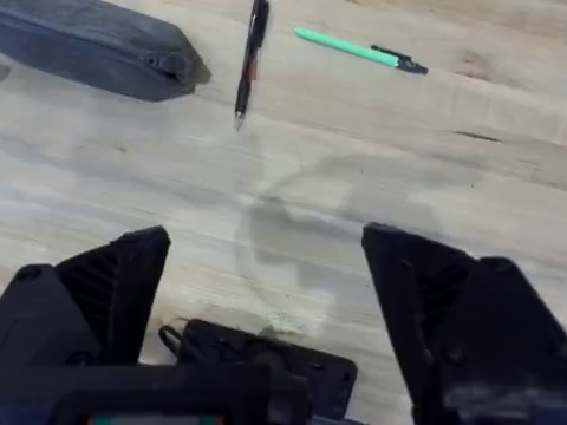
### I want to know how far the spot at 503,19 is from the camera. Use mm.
459 millimeters.

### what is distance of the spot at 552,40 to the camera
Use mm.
461 millimeters.

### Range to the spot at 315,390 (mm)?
490 millimeters.

